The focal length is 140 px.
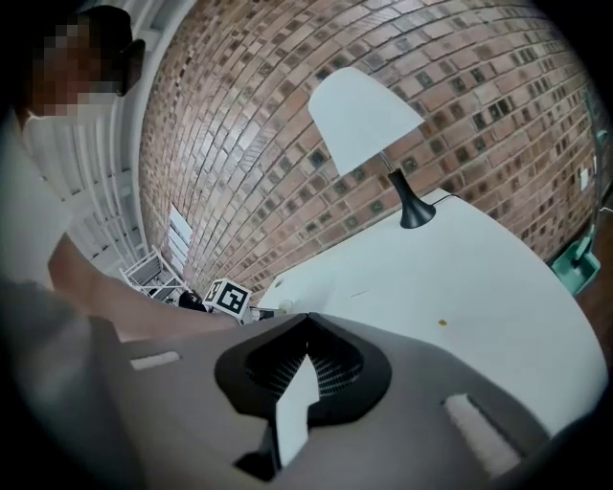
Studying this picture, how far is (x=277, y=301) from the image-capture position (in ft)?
1.669

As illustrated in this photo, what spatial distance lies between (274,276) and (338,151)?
2.337 ft

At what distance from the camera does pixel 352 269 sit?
14.12 inches

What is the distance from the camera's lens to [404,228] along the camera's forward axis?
12.92 inches

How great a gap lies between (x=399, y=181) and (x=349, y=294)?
11.08 inches

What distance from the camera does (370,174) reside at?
15.61 inches

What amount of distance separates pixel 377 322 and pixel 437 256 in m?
0.151

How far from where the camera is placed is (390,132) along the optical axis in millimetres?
175

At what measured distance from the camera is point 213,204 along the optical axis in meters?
0.679

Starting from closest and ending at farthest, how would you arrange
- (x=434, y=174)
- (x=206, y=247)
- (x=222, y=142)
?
(x=434, y=174)
(x=222, y=142)
(x=206, y=247)

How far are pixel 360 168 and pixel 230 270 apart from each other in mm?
1009

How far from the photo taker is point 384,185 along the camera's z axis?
397 millimetres

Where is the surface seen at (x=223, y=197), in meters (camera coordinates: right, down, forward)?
(-0.415, -0.223, 0.632)

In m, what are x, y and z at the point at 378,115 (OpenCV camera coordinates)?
(0.113, -0.205, 0.173)

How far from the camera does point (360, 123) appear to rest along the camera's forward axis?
0.194 meters

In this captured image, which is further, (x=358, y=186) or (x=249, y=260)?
(x=249, y=260)

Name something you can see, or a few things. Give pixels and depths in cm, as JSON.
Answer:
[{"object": "lamp", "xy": [369, 116], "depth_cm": 18.1}]

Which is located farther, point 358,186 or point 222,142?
point 222,142
